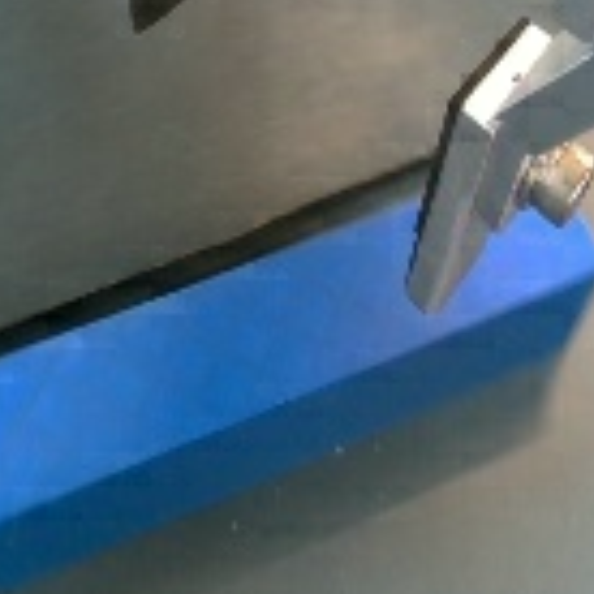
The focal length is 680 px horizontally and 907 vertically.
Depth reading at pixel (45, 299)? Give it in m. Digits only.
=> 0.229
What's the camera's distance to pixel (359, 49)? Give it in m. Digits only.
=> 0.252
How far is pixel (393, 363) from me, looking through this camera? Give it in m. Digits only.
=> 0.199
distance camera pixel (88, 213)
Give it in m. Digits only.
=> 0.230
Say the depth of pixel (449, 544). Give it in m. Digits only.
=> 0.212
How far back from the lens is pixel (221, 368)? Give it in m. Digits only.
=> 0.192
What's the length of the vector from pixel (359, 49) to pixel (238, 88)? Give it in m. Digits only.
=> 0.048
